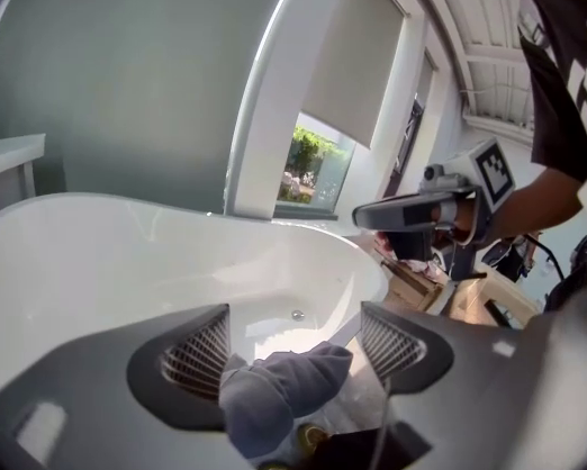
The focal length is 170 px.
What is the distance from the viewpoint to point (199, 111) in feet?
1.89

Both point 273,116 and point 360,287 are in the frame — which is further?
point 360,287

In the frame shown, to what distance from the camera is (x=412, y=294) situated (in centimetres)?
70.0

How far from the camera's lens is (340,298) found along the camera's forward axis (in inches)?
30.98

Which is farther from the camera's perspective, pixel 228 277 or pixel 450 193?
pixel 228 277

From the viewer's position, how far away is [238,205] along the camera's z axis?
0.73 metres

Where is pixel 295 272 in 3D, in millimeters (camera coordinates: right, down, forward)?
(9, 213, 945)

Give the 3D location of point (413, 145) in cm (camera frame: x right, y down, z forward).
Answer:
(140.2, -103.0, 156.3)

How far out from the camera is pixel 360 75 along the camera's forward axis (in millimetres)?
808

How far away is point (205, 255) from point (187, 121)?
593 millimetres

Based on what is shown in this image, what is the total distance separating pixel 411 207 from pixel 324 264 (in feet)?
2.55

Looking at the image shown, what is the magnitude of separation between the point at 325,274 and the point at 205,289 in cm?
60.6

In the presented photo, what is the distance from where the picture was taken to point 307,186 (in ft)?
4.37

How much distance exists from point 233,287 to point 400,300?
849 millimetres

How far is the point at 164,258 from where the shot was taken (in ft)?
1.89

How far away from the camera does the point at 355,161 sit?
1324 mm

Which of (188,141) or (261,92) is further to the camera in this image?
(188,141)
